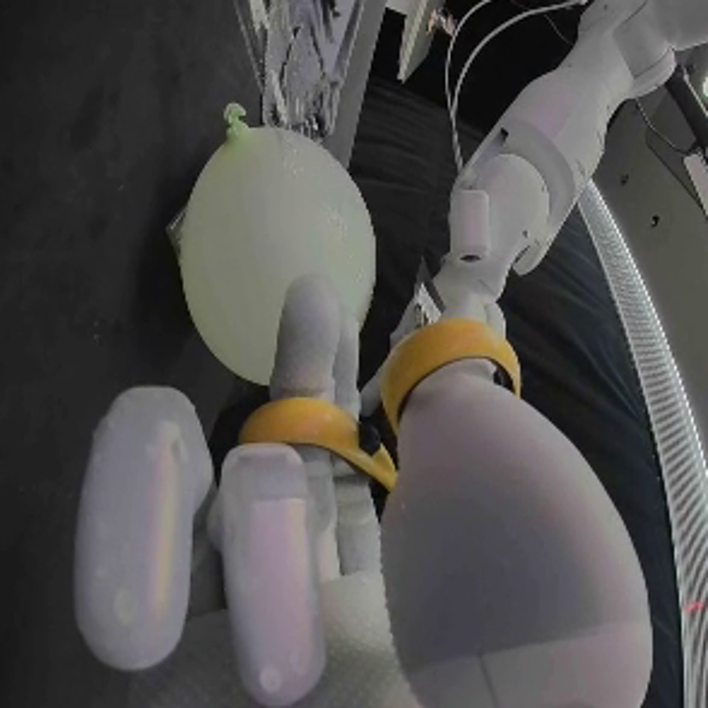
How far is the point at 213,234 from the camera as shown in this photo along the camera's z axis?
7.74 inches

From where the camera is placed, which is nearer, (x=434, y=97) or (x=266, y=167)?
(x=266, y=167)

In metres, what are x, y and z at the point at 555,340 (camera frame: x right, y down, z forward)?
(0.862, -0.070, 1.236)

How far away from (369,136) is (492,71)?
4.066 ft

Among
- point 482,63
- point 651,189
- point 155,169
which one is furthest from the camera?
point 482,63

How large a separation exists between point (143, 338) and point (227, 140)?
0.433 ft

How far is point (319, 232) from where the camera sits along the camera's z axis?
207 millimetres

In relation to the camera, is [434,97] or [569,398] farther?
[434,97]

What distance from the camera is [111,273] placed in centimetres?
17.7

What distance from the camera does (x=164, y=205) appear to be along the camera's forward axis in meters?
0.213

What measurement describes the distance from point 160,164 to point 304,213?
0.108 m

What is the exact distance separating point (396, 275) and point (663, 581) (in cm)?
150.3

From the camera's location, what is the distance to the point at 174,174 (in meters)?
0.212

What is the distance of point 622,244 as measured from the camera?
5.458 feet

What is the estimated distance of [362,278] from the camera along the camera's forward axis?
244 mm

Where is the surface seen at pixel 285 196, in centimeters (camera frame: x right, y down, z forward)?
(-4.3, -7.9, 19.5)

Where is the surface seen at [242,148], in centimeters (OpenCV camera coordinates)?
(-7.3, -10.7, 19.3)

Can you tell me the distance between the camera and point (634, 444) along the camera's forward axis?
1106 mm

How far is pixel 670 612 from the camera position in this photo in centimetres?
73.0

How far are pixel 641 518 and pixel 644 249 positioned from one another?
1.360m

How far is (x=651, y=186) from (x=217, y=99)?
247.4cm

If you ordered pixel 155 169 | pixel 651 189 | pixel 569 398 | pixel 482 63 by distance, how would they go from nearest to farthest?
pixel 155 169 → pixel 569 398 → pixel 651 189 → pixel 482 63

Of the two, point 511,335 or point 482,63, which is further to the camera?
point 482,63
